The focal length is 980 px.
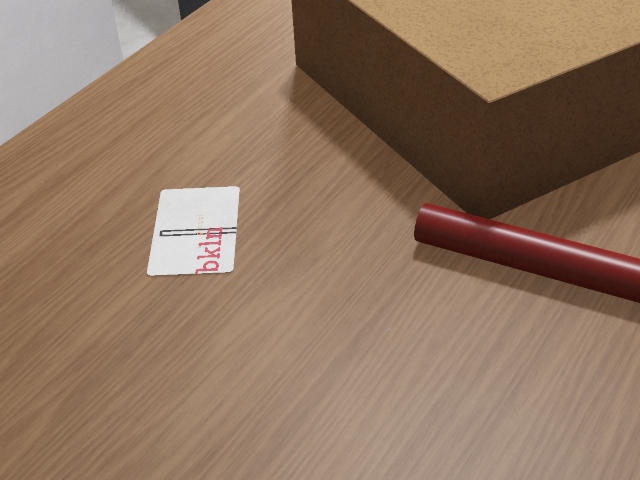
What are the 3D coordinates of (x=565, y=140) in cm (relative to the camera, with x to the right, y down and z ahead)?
(15.7, -6.4, 63.1)

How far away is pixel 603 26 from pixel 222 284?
293 mm

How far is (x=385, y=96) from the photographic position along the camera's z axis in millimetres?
679

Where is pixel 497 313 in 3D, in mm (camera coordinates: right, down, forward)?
(104, 43, 573)

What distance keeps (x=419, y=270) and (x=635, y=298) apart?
12.7cm

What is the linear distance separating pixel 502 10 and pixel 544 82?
0.09 m

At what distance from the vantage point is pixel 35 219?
658 millimetres

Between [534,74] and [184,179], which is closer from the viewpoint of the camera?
[534,74]

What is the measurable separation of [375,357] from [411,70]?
19.6cm

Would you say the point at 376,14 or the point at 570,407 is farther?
the point at 376,14

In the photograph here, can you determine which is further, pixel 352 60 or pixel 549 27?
pixel 352 60

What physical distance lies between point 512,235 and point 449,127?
83 millimetres

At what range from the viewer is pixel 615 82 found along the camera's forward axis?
0.62 meters

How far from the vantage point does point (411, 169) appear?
681 millimetres

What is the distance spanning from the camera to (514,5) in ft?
2.15

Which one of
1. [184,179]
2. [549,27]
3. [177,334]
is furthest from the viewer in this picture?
[184,179]

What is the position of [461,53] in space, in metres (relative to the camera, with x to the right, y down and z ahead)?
(0.088, -0.116, 0.614)

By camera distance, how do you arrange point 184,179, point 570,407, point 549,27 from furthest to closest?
point 184,179, point 549,27, point 570,407

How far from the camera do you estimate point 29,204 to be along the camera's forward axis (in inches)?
26.40

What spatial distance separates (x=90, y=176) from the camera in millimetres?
691

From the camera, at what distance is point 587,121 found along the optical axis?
63.2 cm

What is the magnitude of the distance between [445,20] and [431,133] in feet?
0.25

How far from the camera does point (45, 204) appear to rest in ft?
2.20
